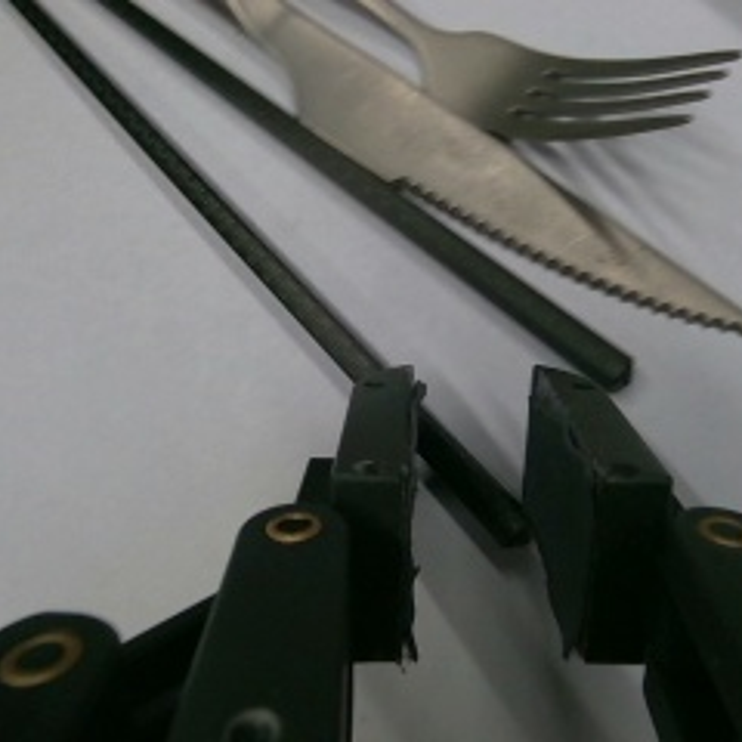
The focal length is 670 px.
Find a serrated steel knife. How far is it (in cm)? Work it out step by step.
Location: (363, 106)
Opposite edges: (460, 218), (506, 148)
Span in pixels = √((506 − 460)² + (218 − 148)²) = 84 px
Actual span ≈ 1.7 cm
Distance from the camera = focal length × actual span / span in pixels = 670 × 1.7 / 84 = 13.6 cm
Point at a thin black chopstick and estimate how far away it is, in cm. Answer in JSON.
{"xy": [493, 505], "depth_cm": 10.9}
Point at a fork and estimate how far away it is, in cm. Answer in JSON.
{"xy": [530, 94], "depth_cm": 13.3}
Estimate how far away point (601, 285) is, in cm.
12.1
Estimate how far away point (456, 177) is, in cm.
13.0
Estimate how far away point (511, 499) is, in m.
0.110
